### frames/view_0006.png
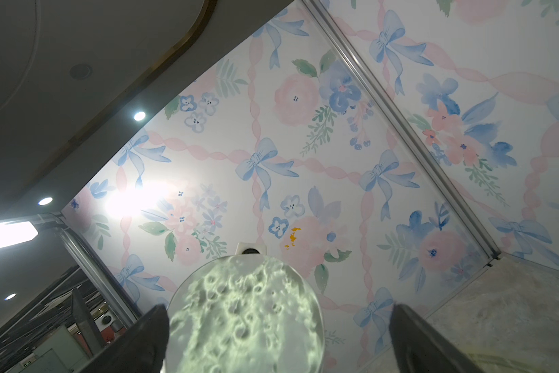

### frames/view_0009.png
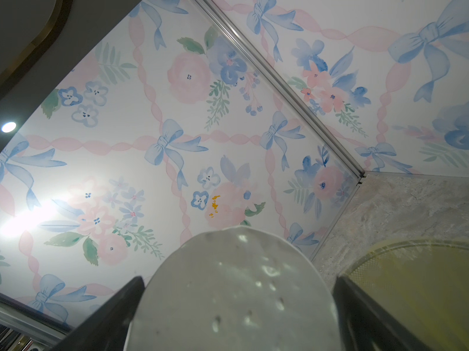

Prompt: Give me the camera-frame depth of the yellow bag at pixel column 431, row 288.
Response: 255 mm

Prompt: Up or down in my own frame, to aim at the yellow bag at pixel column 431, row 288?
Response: Down

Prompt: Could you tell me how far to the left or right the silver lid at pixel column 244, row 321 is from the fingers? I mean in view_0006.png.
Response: Left by 19 mm

